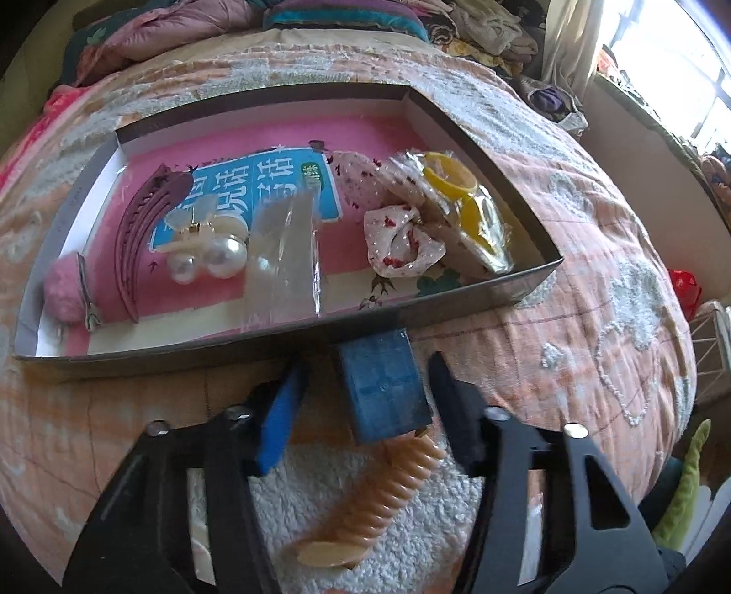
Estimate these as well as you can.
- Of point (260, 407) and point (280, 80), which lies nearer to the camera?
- The nearer one is point (260, 407).
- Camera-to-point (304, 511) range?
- About 90 mm.
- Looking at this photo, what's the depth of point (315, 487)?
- Its depth is about 97 mm.
